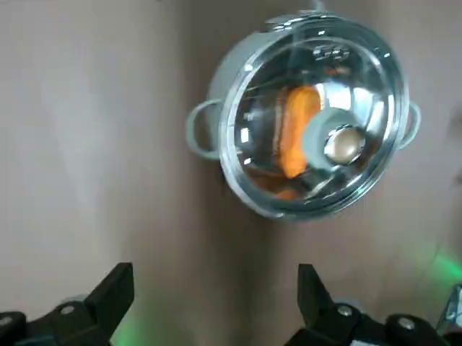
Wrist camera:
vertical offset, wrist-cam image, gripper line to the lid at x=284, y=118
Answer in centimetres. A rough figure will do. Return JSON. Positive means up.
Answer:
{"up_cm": 10}
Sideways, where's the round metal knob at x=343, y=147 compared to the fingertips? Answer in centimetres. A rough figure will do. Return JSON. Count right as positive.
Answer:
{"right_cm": 12}
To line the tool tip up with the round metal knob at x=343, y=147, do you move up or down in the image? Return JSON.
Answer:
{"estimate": "up"}
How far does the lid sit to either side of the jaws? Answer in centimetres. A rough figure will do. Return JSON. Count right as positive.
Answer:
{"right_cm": 8}
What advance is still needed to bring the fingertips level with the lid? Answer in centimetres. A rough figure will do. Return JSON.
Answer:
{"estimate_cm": 26}
